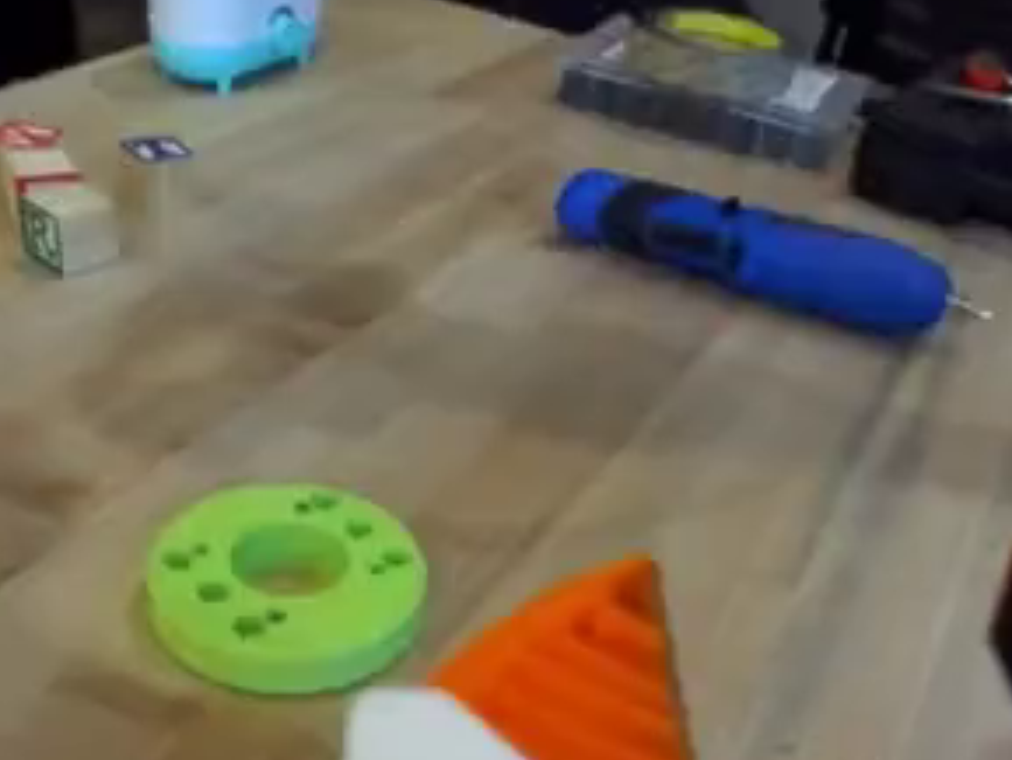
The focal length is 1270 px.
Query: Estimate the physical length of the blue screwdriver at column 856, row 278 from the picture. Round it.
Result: about 23 centimeters
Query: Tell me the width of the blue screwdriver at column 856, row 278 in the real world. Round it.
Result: about 4 centimeters
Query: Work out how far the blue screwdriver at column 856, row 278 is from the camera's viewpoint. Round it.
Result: about 62 centimeters
